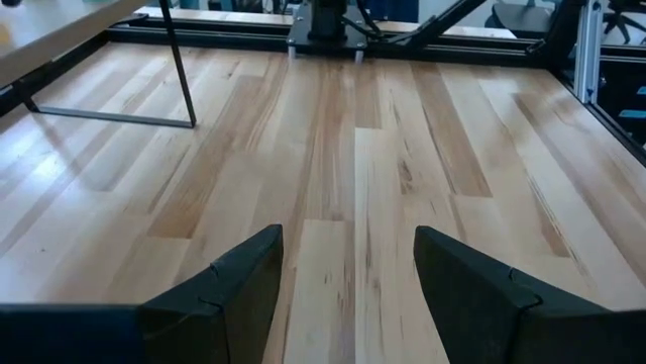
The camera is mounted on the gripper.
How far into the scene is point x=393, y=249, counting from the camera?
26.6 cm
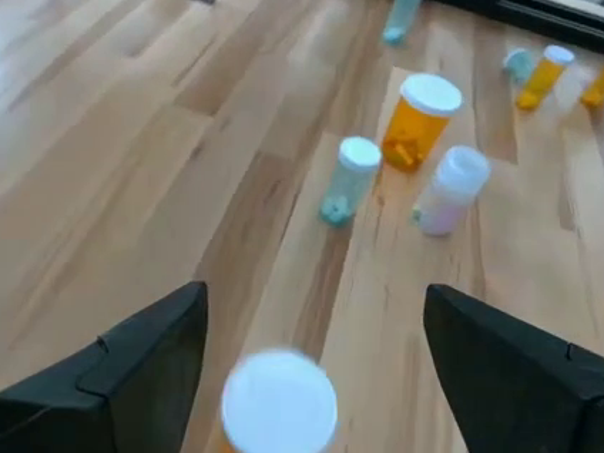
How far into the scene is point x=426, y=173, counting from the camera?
39.1 cm
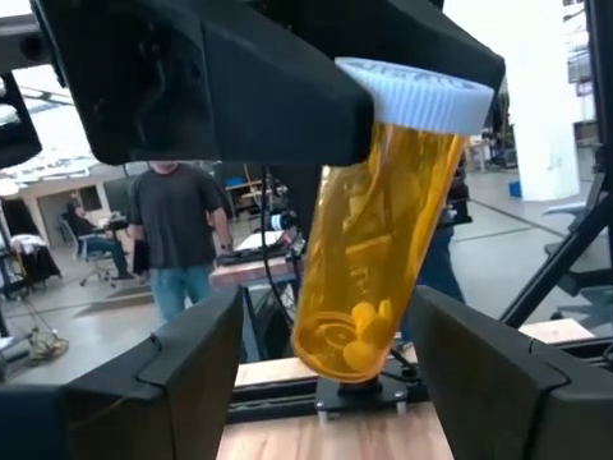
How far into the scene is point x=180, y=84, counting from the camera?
10.3 cm
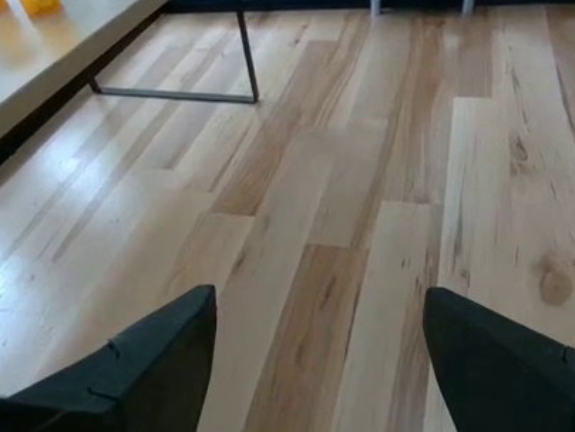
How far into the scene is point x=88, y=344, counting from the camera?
28.4 cm
